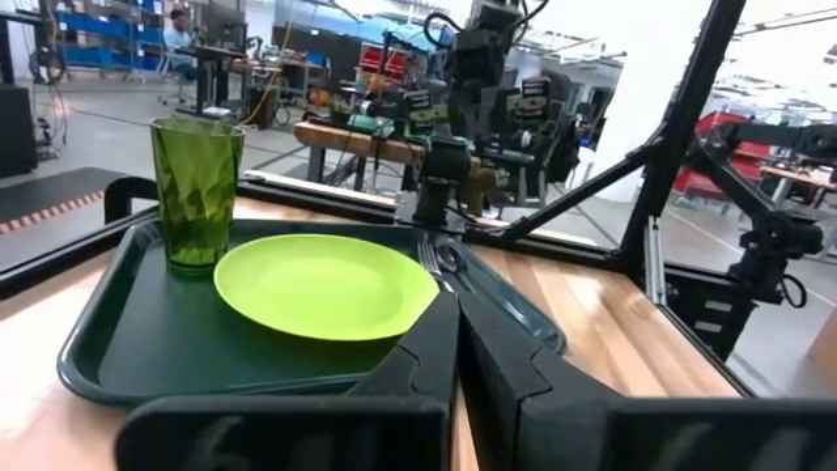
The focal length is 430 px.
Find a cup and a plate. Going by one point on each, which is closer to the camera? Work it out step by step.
Cup: at (196, 190), depth ≈ 43.6 cm
Plate: at (321, 281), depth ≈ 50.0 cm
Compare the depths: 43.6 < 50.0
Closer: cup
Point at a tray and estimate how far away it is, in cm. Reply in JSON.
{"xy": [131, 353], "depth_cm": 33.5}
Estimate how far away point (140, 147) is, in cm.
392.9
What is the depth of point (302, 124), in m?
1.765
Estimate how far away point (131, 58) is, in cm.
510.2
